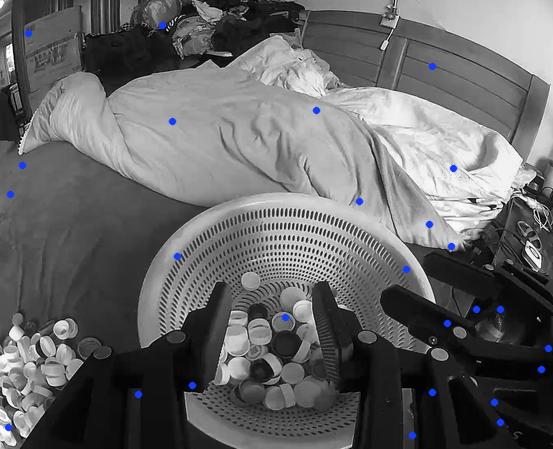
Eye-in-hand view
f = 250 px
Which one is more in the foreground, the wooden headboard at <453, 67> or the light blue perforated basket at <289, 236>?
the light blue perforated basket
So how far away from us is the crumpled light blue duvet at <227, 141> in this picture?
~59.2 centimetres
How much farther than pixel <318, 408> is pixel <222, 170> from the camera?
~31.9 centimetres
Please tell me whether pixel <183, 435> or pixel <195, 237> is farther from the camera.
pixel <195, 237>
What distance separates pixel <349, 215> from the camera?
~38.0 centimetres
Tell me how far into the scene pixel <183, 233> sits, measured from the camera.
~32.4 centimetres
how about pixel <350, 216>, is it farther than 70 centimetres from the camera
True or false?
false
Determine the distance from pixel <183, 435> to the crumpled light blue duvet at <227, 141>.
~61.5 centimetres
